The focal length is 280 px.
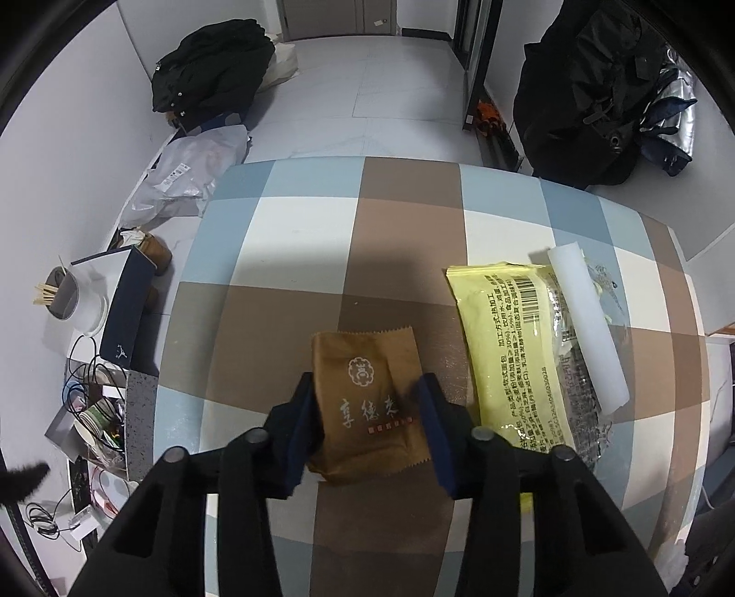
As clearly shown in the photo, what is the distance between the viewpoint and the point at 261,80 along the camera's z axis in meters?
0.662

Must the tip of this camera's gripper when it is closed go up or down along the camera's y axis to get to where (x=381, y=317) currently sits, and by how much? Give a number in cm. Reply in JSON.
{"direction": "up", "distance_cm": 3.3}

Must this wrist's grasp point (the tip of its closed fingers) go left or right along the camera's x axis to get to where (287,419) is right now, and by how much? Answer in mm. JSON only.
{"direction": "left", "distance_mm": 26}

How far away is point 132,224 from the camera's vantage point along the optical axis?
0.574m

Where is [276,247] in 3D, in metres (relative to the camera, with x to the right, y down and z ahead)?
(-0.050, -0.037, 0.149)

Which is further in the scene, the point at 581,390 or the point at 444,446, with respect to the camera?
the point at 581,390

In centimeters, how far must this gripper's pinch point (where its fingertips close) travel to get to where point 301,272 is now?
6.7

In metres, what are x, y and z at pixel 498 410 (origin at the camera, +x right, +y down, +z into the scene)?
(0.058, 0.043, 0.110)

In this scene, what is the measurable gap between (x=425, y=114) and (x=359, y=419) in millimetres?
1096

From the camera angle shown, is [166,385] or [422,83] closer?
[166,385]

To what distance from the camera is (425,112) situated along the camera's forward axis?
2.790 ft

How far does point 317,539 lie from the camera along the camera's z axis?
0.101 m

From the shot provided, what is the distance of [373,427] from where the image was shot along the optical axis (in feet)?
0.362

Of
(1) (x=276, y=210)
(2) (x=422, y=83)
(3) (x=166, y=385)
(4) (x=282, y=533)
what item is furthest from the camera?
(2) (x=422, y=83)

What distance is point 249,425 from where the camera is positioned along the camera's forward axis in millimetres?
119

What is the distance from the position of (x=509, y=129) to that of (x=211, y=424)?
39.98 inches

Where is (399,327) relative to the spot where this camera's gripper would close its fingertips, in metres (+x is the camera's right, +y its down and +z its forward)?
(0.016, -0.028, 0.003)

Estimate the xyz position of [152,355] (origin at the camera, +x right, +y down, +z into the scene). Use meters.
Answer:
(-0.546, 0.106, 0.564)

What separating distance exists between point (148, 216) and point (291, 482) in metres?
0.873

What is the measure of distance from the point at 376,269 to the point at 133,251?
58.4 cm

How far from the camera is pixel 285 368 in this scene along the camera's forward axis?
128mm

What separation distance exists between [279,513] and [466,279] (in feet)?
0.479

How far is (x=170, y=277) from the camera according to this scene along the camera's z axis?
63.5 centimetres

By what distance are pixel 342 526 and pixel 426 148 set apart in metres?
0.934

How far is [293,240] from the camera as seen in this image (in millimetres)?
150

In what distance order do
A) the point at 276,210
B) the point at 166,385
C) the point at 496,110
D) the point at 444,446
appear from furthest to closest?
the point at 496,110
the point at 276,210
the point at 166,385
the point at 444,446

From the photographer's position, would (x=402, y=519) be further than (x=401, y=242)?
No
